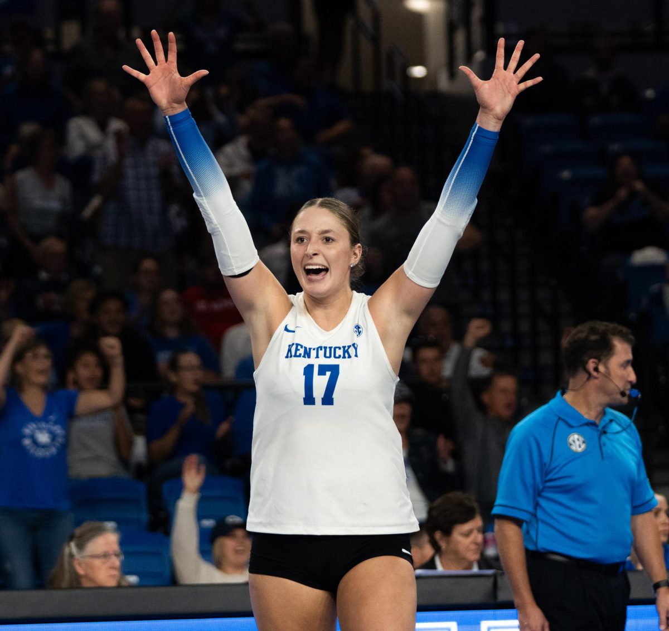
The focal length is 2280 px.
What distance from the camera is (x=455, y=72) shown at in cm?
2666

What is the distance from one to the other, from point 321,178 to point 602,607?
34.3 ft

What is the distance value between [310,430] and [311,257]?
19.9 inches

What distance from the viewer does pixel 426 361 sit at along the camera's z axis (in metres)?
13.7

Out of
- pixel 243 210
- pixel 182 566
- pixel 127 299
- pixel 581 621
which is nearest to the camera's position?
pixel 581 621

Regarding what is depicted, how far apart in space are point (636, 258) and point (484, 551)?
5829 millimetres

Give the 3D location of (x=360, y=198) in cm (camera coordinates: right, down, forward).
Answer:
(21, -94, 1845)

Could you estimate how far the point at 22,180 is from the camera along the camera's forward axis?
17.4 meters

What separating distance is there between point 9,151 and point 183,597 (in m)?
10.3

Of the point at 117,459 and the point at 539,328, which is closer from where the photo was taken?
the point at 117,459

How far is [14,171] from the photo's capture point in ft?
58.9

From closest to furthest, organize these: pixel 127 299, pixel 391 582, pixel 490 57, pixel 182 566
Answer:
pixel 391 582 < pixel 182 566 < pixel 127 299 < pixel 490 57

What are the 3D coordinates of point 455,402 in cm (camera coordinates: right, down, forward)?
(71, 51, 1337)

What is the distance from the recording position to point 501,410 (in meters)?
13.2

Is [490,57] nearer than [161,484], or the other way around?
[161,484]

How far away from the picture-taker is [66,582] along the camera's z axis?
10.1 meters

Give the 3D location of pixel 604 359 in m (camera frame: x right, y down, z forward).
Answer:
(1.00, 0.16, 8.45)

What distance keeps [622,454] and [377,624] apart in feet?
10.9

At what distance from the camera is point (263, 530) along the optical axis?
5656 millimetres

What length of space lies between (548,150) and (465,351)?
7885 mm

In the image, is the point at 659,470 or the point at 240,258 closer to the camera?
the point at 240,258

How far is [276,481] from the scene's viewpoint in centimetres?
562

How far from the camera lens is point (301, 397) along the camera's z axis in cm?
564
